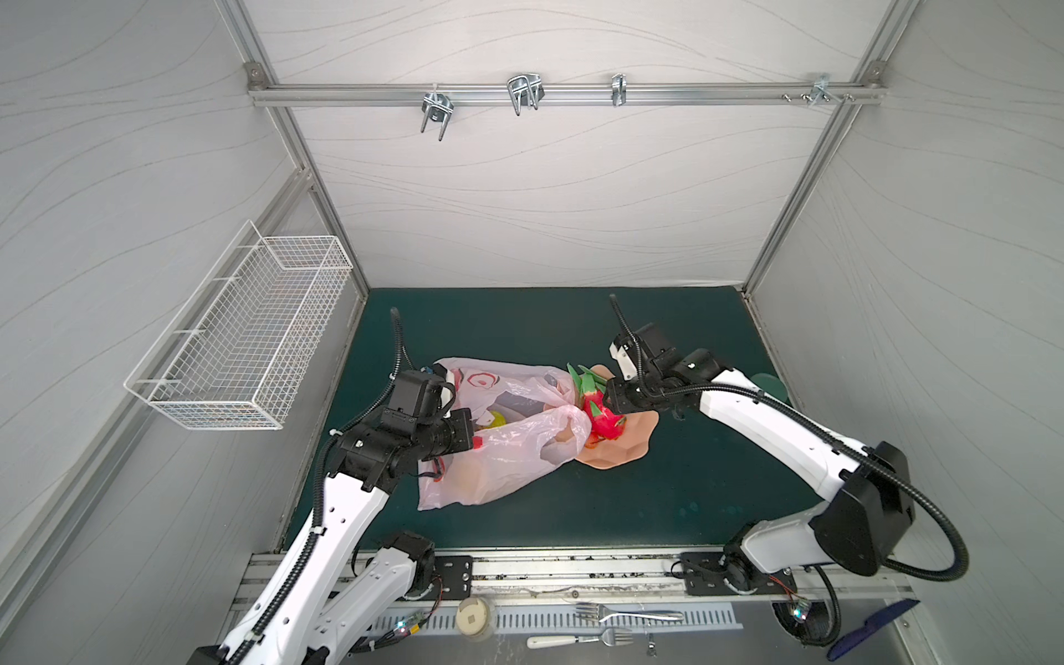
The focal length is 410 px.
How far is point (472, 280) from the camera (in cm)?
125.5
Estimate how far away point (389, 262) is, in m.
1.206
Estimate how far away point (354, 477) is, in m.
0.462
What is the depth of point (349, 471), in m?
0.467
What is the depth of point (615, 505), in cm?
84.0
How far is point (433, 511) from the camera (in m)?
0.824
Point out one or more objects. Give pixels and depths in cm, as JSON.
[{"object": "white wire basket", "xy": [264, 310], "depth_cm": 75.9}, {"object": "black round fan", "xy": [807, 620], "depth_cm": 73.4}, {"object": "white handled fork", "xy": [612, 637], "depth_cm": 69.9}, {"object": "silver fork", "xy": [602, 613], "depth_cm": 69.9}]
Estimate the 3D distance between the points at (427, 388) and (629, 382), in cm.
36.0
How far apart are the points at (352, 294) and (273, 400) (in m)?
0.720
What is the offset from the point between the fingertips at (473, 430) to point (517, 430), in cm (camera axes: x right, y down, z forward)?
8.3, -0.9, -2.9
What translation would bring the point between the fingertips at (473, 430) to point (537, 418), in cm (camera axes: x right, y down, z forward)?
11.8, -2.9, -2.8
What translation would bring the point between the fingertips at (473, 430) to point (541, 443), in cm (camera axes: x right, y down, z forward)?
12.4, 1.0, -4.1
